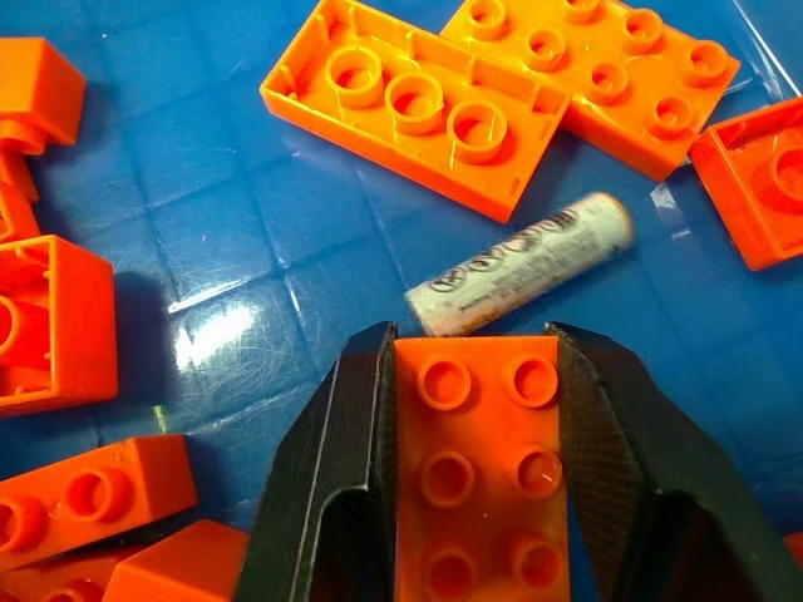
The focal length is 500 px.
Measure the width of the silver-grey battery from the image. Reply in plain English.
0.014 metres, roughly.
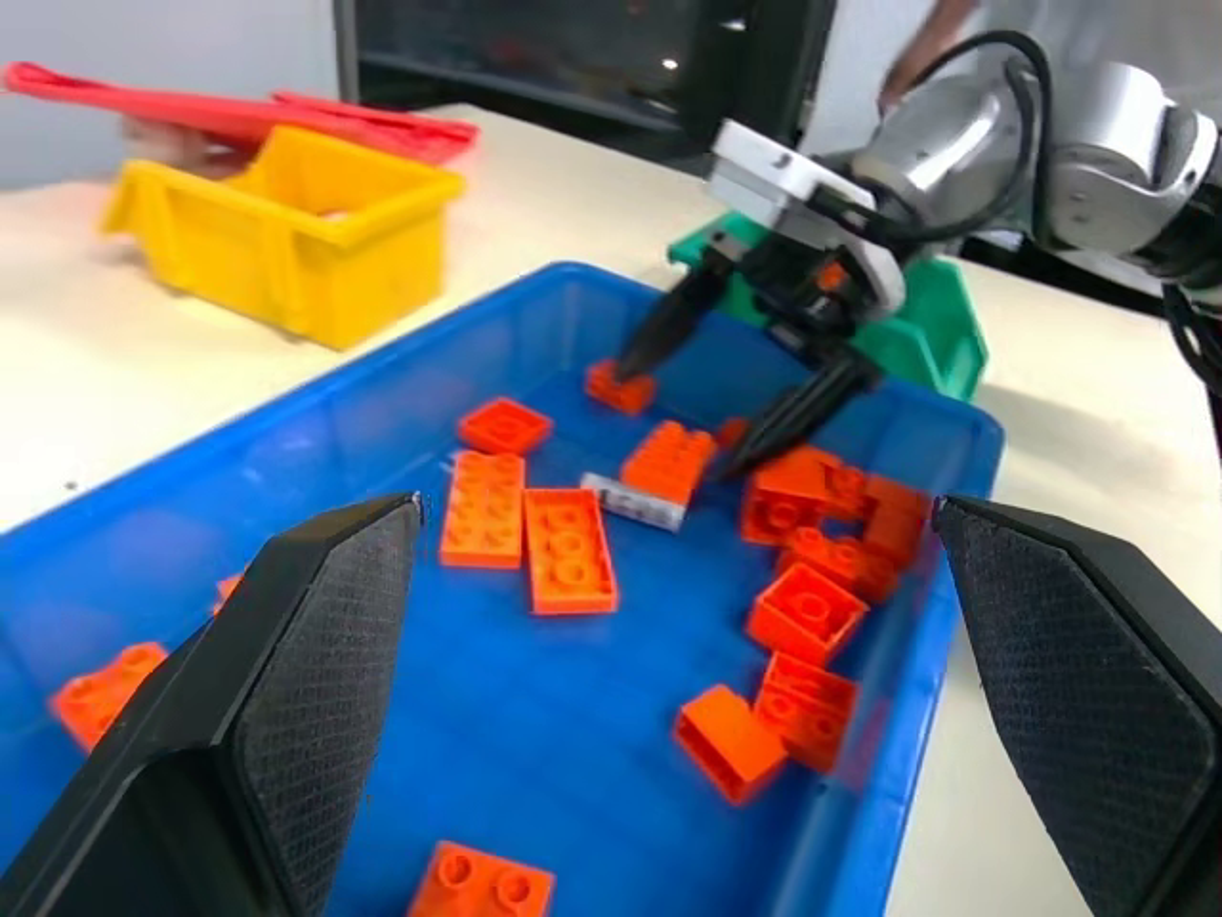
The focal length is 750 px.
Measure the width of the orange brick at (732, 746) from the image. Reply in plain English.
0.023 metres, roughly.
